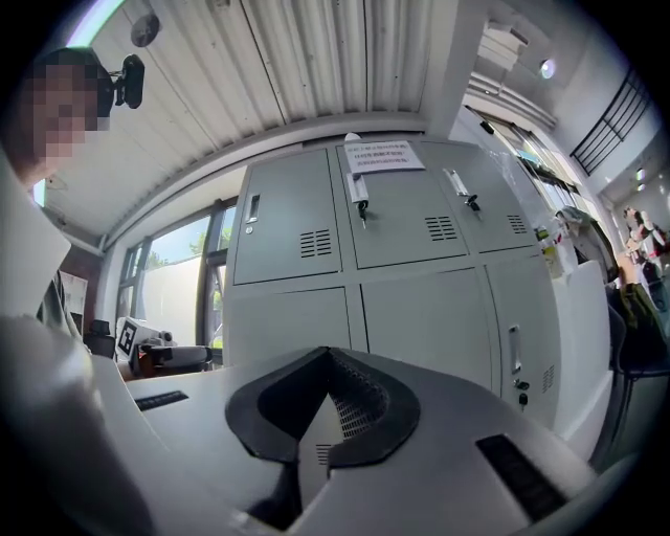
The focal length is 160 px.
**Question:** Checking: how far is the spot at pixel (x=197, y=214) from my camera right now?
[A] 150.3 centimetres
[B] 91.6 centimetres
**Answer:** [A] 150.3 centimetres

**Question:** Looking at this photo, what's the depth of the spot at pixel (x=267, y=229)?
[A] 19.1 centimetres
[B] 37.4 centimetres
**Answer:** [B] 37.4 centimetres

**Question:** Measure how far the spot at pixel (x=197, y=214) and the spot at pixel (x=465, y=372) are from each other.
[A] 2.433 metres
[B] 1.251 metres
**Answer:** [A] 2.433 metres

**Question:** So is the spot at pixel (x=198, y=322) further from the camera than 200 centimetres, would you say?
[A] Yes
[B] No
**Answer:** [B] No

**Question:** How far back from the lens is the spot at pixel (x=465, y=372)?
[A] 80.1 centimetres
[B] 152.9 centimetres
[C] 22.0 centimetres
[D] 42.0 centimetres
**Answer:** [C] 22.0 centimetres

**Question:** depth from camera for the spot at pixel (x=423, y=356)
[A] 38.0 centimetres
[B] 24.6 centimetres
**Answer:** [B] 24.6 centimetres

